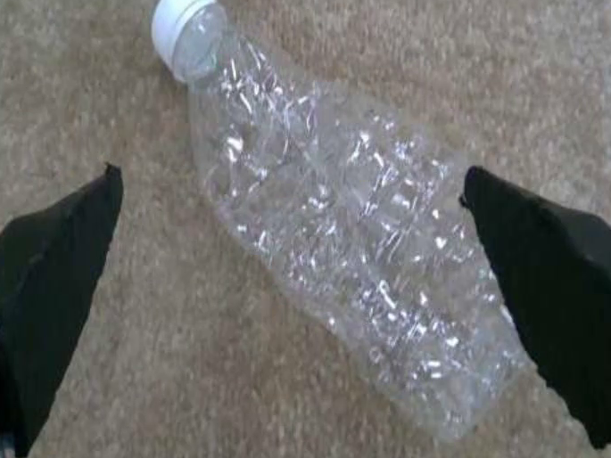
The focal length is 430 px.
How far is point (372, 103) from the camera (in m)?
0.226
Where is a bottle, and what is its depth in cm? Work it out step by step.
Location: (325, 181)
Edge pixels: (263, 262), (411, 119)
Size in the image = sqrt((411 - 263)^2 + (262 - 119)^2) = 206 px
True size ≈ 9.7 cm
Distance = focal length * true size / size in the image = 430 * 9.7 / 206 = 20.2 cm
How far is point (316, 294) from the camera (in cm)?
18.3
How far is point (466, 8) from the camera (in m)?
0.255
